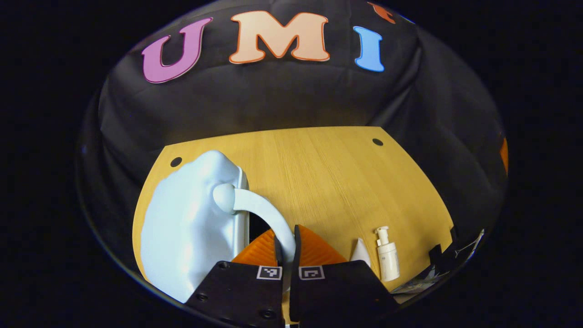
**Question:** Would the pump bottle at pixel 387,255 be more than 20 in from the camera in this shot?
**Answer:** Nope

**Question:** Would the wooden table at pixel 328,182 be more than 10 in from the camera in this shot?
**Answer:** Yep

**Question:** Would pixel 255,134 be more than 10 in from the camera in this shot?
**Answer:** Yep

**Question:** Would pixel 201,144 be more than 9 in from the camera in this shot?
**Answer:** Yep

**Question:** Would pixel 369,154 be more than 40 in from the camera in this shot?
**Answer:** Nope

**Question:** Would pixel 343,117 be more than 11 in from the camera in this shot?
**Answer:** Yep

